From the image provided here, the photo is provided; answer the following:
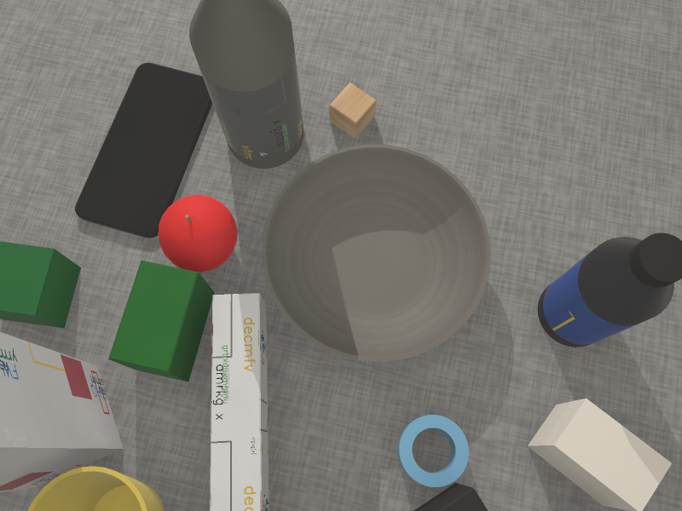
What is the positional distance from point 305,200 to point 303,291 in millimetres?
76

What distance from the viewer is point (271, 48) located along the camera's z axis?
40.7cm

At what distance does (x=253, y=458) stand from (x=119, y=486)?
0.373 ft

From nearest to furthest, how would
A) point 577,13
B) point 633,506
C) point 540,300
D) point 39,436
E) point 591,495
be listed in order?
point 39,436
point 633,506
point 591,495
point 540,300
point 577,13

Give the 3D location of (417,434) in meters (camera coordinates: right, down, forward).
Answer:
(0.056, 0.132, 0.463)

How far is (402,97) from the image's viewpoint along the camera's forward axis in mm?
569

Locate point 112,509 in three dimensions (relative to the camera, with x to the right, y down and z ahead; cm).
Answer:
(-16.8, 18.7, 46.1)

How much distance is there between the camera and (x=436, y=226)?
52.1 cm

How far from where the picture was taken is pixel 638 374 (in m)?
0.495

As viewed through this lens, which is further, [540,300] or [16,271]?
[540,300]

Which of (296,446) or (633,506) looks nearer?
(633,506)

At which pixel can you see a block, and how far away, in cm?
[163, 321], 44.4 cm

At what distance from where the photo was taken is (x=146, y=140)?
0.547 metres

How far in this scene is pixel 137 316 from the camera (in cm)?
44.5

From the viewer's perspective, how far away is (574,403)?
1.462 feet

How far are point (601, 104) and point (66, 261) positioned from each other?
0.479 meters

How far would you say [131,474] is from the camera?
1.550ft

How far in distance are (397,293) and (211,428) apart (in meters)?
0.179
